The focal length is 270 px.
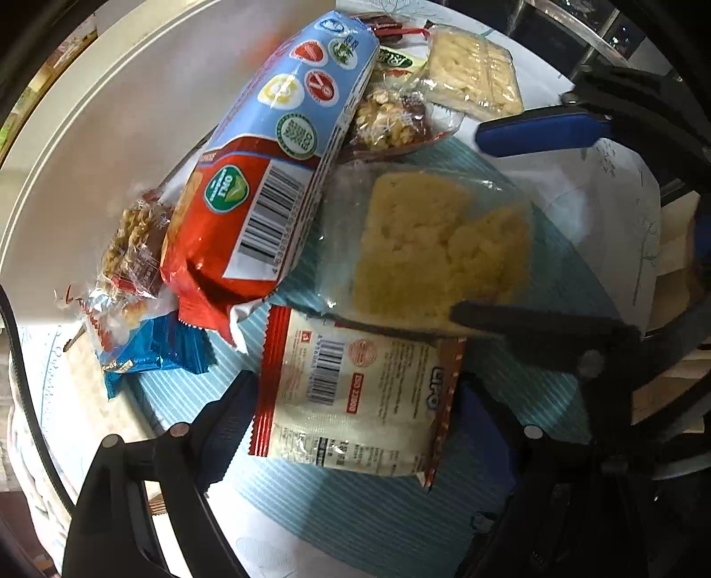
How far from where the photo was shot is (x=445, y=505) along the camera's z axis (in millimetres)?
100

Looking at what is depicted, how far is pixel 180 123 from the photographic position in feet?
0.39

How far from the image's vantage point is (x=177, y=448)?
55 millimetres

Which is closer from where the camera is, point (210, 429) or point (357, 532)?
point (210, 429)

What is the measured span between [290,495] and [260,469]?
0.061 ft

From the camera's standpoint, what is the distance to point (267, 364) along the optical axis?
10.2cm

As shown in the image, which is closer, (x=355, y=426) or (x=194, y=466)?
(x=194, y=466)

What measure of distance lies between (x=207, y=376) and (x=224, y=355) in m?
0.01

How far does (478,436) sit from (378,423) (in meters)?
0.04

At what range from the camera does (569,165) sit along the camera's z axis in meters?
0.12

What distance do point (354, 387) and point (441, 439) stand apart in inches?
1.57

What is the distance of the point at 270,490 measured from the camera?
0.10 metres

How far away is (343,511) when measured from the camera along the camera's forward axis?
0.10 metres

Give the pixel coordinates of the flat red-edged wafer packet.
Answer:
(356, 400)

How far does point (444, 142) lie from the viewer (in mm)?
119

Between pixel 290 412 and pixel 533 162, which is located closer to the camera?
pixel 290 412

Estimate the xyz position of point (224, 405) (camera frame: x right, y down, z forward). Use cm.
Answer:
(-4.2, 3.4, 7.7)

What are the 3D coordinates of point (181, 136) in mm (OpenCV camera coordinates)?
(-108, -103, 122)
